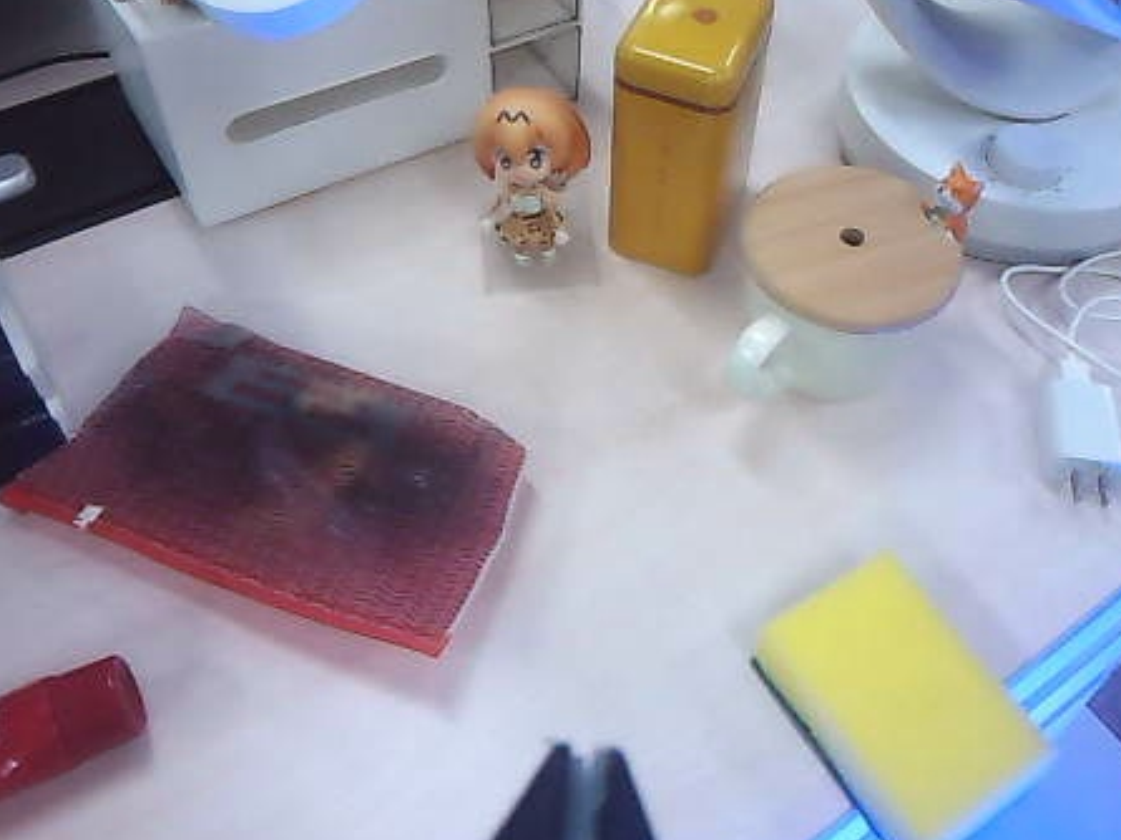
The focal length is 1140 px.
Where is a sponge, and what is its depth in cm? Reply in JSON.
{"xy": [908, 715], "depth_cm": 43.8}
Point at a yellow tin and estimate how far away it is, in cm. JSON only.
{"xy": [689, 56], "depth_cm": 52.6}
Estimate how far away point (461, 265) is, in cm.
61.0
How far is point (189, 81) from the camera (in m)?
0.54
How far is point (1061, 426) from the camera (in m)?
0.55
